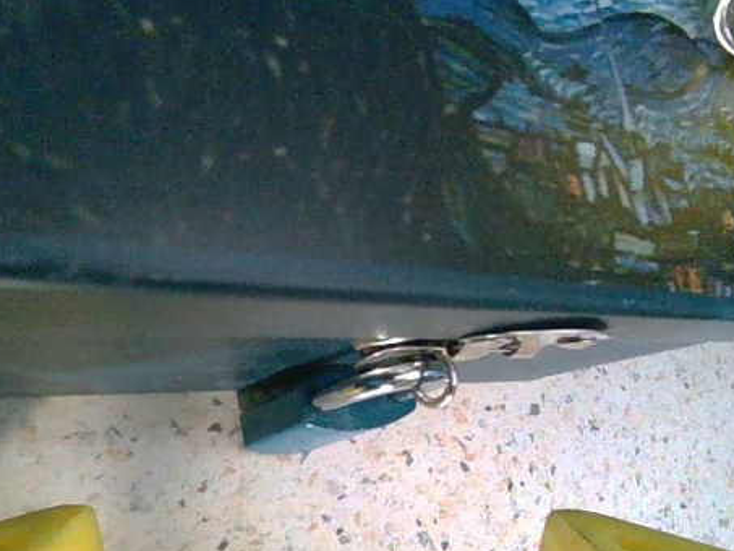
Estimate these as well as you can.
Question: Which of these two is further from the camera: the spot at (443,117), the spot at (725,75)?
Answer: spot at (725,75)

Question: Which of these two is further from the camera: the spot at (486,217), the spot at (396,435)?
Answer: spot at (396,435)

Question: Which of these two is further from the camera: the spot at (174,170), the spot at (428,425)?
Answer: spot at (428,425)

